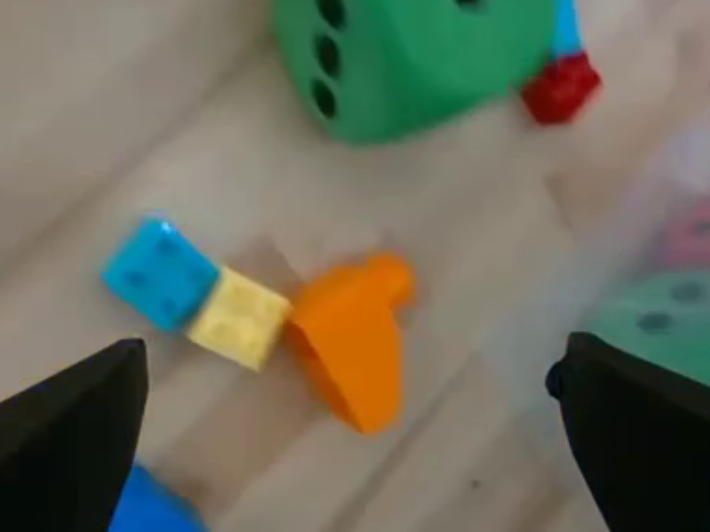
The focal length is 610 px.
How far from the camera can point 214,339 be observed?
0.762 feet

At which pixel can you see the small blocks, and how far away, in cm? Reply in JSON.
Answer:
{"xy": [349, 379], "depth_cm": 25.3}

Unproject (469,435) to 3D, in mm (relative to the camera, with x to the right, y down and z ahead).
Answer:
(60, 90, 332)

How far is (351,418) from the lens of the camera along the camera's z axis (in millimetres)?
261

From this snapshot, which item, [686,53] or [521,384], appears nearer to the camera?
[521,384]

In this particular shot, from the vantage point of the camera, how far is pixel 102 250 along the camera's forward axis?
0.227m

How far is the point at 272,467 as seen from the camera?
275 millimetres

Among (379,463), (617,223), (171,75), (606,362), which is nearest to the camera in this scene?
(606,362)

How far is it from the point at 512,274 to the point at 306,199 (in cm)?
12.9

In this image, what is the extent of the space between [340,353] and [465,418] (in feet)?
0.366

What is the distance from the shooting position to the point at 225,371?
258 millimetres

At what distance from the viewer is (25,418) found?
0.070 meters

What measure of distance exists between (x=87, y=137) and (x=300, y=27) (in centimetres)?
9.1

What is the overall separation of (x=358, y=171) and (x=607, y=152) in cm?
16.5

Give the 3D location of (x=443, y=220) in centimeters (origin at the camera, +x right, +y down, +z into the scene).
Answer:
(4.3, -2.3, 30.8)

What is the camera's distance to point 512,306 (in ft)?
1.107

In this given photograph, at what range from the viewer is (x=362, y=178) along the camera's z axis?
0.282m

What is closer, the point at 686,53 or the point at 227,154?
the point at 227,154
